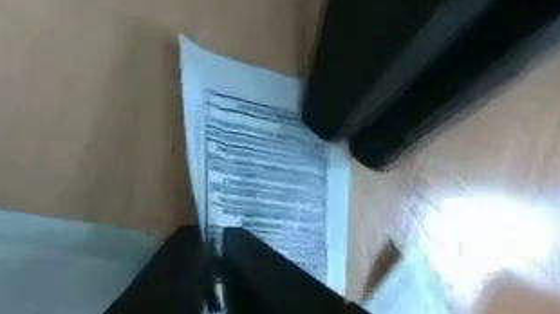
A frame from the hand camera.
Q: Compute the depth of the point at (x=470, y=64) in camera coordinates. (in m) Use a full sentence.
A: From the lens, the point at (x=470, y=64) is about 0.118 m away.
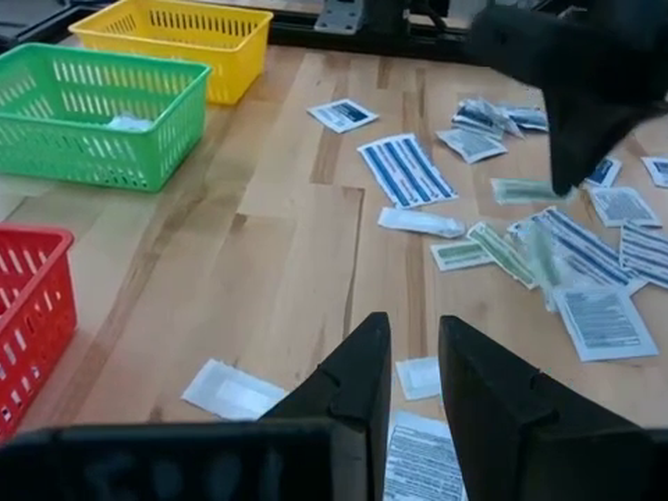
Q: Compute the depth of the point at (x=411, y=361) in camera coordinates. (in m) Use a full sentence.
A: From the lens, the point at (x=411, y=361) is about 0.235 m away.
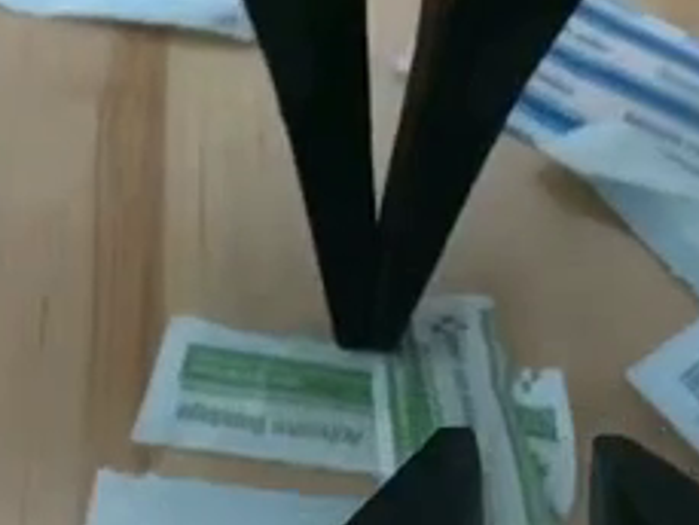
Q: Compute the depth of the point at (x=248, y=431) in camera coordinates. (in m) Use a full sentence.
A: From the lens, the point at (x=248, y=431) is about 0.138 m away.
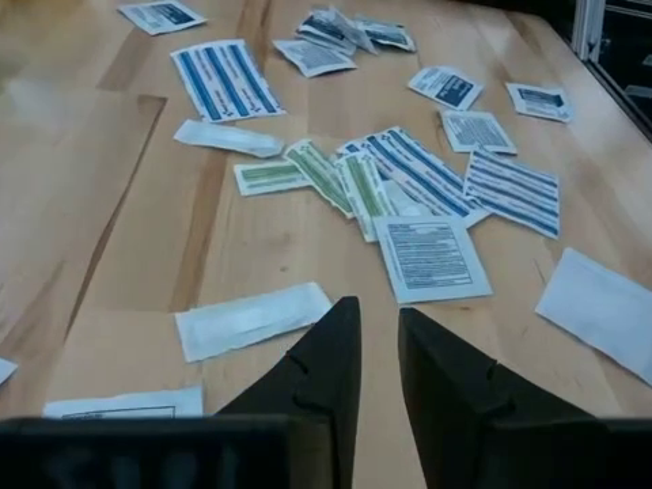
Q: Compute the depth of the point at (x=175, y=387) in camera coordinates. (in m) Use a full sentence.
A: From the lens, the point at (x=175, y=387) is about 0.156 m away.
